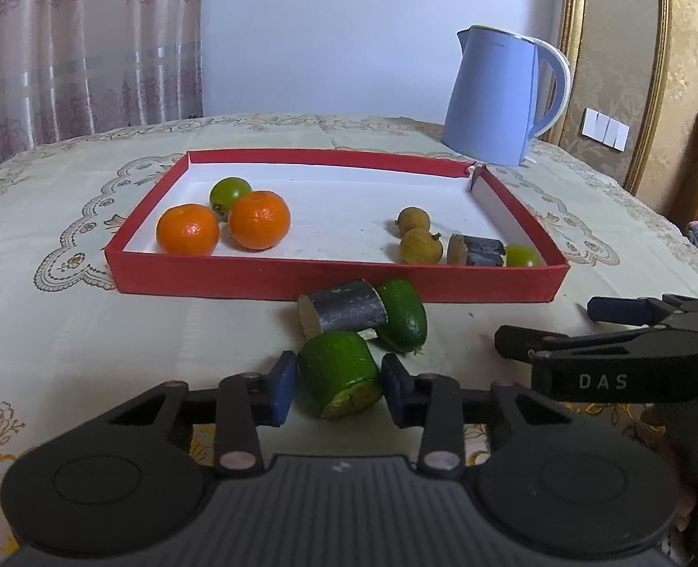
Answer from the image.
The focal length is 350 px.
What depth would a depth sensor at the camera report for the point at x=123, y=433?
It's roughly 6.0 centimetres from the lens.
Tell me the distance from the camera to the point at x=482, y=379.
The depth is 17.4 centimetres.
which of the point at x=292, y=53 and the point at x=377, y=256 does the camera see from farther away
The point at x=292, y=53.
